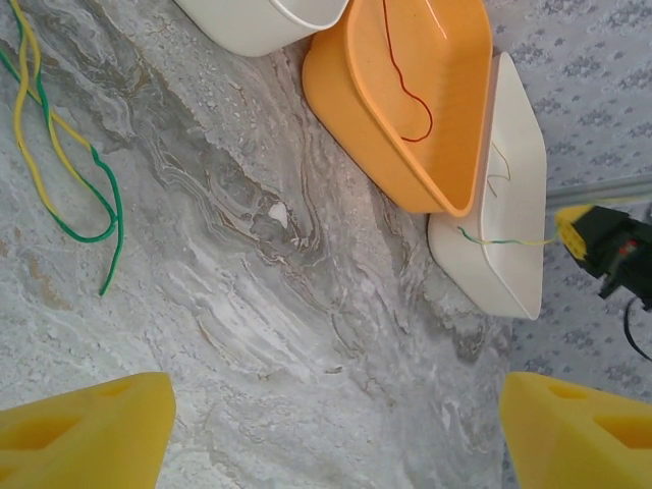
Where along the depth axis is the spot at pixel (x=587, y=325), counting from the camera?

Around 28.7 inches.

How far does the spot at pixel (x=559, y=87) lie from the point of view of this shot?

I'd say 25.3 inches.

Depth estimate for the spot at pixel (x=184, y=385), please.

Approximately 9.9 inches.

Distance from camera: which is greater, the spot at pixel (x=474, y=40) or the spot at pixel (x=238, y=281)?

Farther: the spot at pixel (x=474, y=40)

